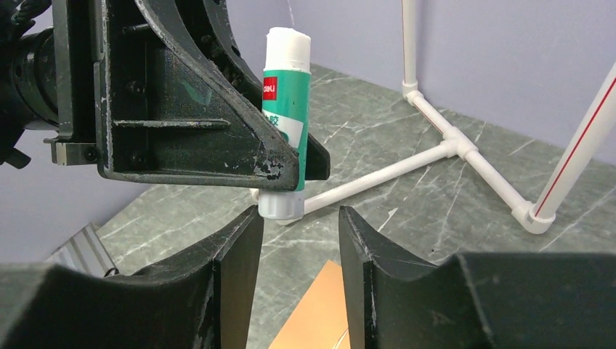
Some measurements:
(1) For my depth test, please say which of the spot at x=237, y=183 and the spot at x=345, y=153 is the farther object.
Solution: The spot at x=345, y=153
(2) If you stretched a string from the spot at x=345, y=153 straight to the spot at x=67, y=180, how long would it be? Report lengths in centimetres.
Solution: 58.3 centimeters
(3) Say which is nearer to the lens: the spot at x=142, y=144 or the spot at x=342, y=121.
Solution: The spot at x=142, y=144
(4) Please compare the spot at x=583, y=19 and the spot at x=423, y=49 and say which is nearer to the camera.
Solution: The spot at x=583, y=19
(5) is the spot at x=67, y=180 further away than 30 centimeters from cam
Solution: Yes
